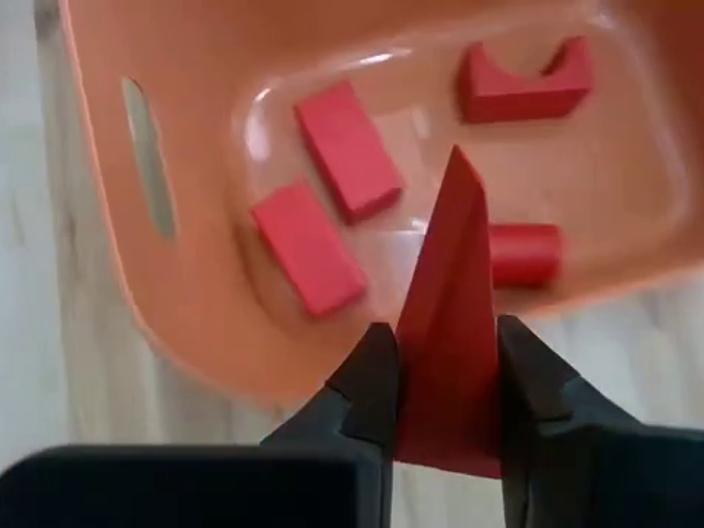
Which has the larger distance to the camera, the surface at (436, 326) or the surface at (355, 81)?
the surface at (355, 81)

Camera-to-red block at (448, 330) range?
80 millimetres

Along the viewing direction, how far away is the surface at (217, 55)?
224 millimetres

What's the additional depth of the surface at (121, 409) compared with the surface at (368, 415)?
173 millimetres

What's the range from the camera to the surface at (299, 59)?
257 millimetres

